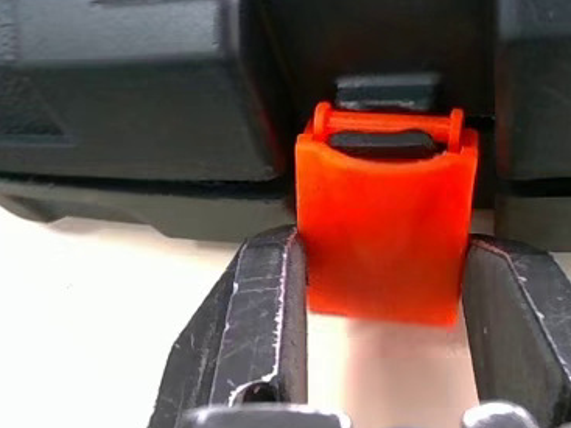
Tell me if the orange latch would slide into a 5 cm opening without touching the sides.
A) No
B) Yes
Answer:
B) Yes
